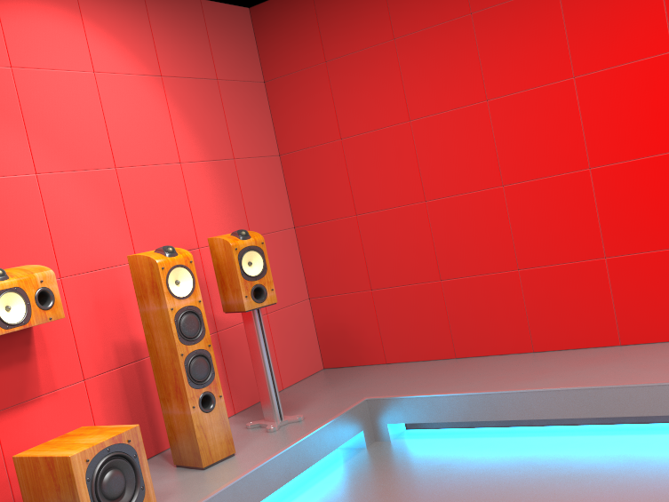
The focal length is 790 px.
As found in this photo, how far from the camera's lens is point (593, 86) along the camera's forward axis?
428 cm

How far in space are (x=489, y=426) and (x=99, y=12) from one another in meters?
3.02

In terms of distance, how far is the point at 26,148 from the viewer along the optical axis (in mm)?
3667

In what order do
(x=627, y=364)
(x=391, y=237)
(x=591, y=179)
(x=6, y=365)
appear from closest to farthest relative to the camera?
1. (x=6, y=365)
2. (x=627, y=364)
3. (x=591, y=179)
4. (x=391, y=237)

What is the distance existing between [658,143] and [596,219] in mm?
505

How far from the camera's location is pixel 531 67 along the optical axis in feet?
14.5

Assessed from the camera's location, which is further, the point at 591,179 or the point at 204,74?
the point at 204,74

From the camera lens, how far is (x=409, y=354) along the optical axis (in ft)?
16.7

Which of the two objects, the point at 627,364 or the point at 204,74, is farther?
the point at 204,74

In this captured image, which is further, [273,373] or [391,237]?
[391,237]

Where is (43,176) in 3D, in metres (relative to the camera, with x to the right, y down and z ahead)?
(-1.37, -0.35, 3.73)

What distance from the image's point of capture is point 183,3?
478 cm

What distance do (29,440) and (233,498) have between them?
95 cm

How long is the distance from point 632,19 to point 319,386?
2.73 metres

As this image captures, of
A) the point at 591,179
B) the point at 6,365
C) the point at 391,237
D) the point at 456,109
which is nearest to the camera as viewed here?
the point at 6,365

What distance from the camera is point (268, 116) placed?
17.5ft

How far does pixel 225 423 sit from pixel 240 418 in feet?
2.50

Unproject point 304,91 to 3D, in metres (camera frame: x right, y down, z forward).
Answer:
(-0.20, -1.05, 5.21)

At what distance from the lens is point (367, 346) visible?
17.2 feet

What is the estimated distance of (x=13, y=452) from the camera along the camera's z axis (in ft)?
11.0

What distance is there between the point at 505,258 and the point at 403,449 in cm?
131

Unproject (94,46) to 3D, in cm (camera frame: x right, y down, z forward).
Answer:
(-124, -106, 412)

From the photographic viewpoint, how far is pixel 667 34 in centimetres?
406
